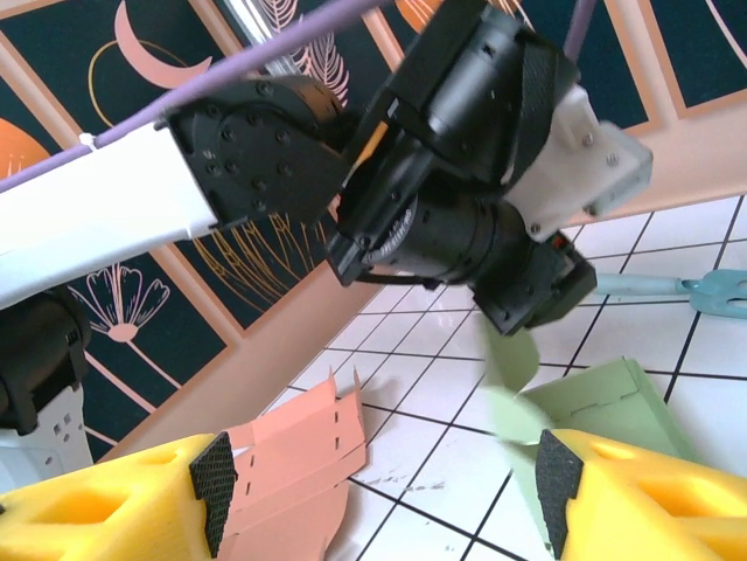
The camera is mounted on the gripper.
from the fingertips, is the green paper box at column 601, row 403 under 200 millimeters away
A) No
B) Yes

A) No

